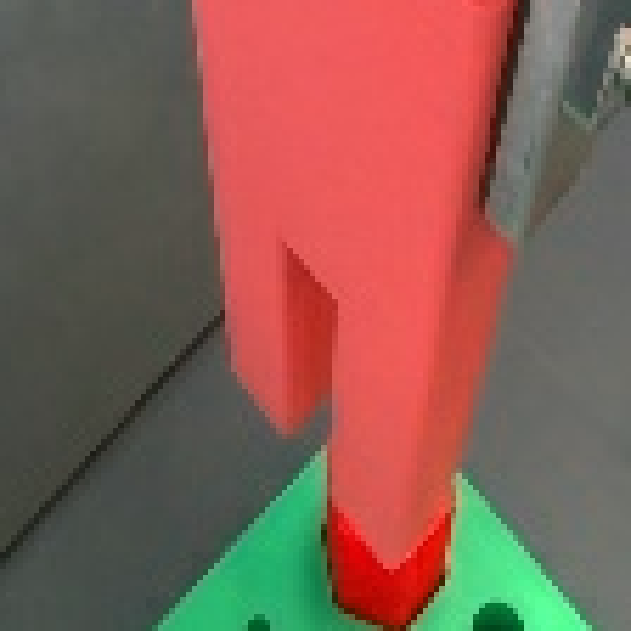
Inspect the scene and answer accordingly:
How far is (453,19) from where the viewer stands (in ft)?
0.367

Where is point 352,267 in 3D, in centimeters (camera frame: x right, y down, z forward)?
(0.7, -0.7, 16.9)

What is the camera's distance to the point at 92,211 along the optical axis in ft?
1.441

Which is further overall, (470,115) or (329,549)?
(329,549)

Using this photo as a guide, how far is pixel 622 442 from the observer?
45.6 centimetres

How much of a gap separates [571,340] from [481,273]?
0.340m

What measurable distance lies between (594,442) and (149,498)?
0.225 metres

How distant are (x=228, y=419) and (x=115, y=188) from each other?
106mm

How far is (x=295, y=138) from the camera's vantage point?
161mm

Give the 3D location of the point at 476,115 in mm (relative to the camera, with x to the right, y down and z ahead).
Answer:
(22, -21, 121)

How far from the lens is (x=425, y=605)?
1.201 ft

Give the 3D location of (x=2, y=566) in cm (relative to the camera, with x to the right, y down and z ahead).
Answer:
(-14.8, 8.8, 42.7)

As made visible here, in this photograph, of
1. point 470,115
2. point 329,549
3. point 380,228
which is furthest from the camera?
point 329,549

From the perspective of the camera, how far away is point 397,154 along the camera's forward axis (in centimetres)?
13.8

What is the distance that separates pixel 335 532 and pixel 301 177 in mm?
190

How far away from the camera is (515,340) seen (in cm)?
48.2

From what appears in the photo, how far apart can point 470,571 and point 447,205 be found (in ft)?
0.847

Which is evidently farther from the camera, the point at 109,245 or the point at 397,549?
the point at 109,245

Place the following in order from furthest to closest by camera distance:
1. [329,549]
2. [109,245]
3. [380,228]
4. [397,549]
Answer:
[109,245] → [329,549] → [397,549] → [380,228]

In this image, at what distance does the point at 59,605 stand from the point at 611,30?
0.371 metres

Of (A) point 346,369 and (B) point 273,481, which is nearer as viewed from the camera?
(A) point 346,369

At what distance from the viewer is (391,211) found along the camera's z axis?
0.148 m

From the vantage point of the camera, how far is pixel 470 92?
0.118 m
